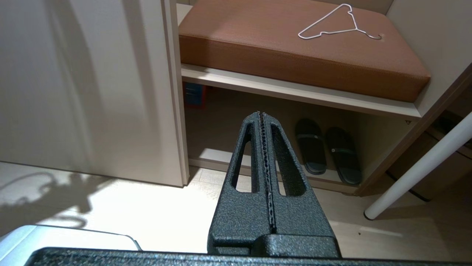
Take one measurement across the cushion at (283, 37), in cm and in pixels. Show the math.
True size ≈ 65.7 cm
Edges: (183, 20), (420, 61)
Size in the image = √((420 − 183)² + (61 − 20)²) = 241 px
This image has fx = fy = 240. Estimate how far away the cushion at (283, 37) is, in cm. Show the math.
Distance = focal length × true size ÷ size in the image = 240 × 65.7 ÷ 241 = 65.4 cm
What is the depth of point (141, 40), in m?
0.478
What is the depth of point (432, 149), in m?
0.620
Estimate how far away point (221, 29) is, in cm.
64.0
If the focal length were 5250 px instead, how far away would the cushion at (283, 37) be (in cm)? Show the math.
Distance = focal length × true size ÷ size in the image = 5250 × 65.7 ÷ 241 = 1431.2 cm
